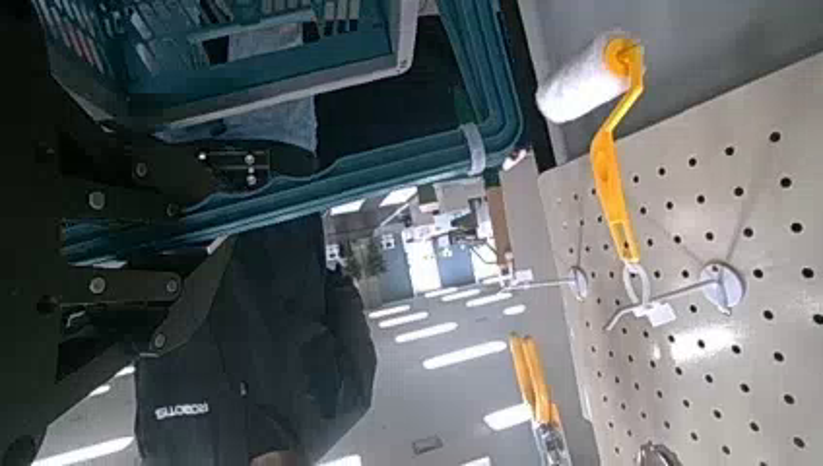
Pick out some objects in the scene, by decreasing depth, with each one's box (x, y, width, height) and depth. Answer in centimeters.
1. metal pegboard hook: [501, 266, 87, 35], 47.9 cm
2. metal pegboard hook: [604, 262, 141, 68], 30.9 cm
3. white pegboard: [540, 54, 283, 412], 28.9 cm
4. yellow paint roller: [536, 33, 108, 231], 26.8 cm
5. yellow handled tool: [590, 37, 54, 227], 26.4 cm

